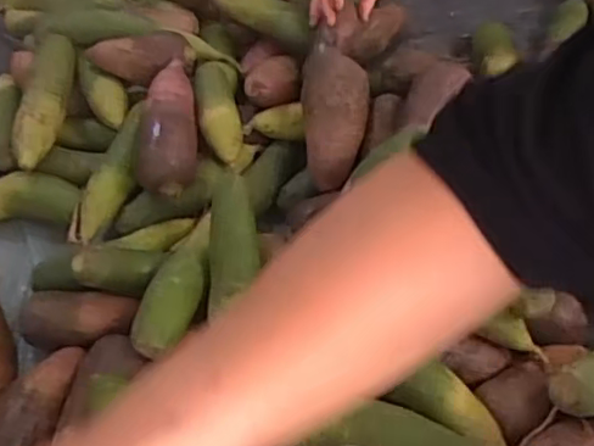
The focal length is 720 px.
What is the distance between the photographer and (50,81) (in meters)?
0.959

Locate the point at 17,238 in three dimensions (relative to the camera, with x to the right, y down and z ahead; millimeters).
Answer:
(-371, 20, 950)

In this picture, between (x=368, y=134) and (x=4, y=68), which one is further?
(x=4, y=68)

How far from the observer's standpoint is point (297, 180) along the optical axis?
903mm

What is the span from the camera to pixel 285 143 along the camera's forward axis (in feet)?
3.172

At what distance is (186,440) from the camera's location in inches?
9.09

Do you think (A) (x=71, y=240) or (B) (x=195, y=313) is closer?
(B) (x=195, y=313)

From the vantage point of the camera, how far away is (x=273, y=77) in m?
0.939

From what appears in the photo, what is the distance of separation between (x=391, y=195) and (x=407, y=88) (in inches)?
26.45

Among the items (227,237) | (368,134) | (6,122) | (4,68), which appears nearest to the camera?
(227,237)

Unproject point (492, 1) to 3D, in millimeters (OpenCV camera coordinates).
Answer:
(329, -373, 1232)

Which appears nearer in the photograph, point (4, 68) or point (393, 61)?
point (393, 61)

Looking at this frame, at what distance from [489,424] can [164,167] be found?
0.458 metres

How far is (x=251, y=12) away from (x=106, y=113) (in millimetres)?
250

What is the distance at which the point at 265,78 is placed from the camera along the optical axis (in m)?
0.931

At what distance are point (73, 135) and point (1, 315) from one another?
306mm

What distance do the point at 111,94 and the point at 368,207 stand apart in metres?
0.751

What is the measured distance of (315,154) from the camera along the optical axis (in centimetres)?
86.6

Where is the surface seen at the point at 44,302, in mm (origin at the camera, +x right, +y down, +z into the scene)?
(-278, 88, 787)

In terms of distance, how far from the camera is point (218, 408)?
0.238 metres

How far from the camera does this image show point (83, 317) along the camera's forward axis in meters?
0.796

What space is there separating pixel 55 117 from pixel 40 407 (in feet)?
1.318

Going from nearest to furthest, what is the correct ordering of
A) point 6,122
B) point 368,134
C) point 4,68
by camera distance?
1. point 368,134
2. point 6,122
3. point 4,68
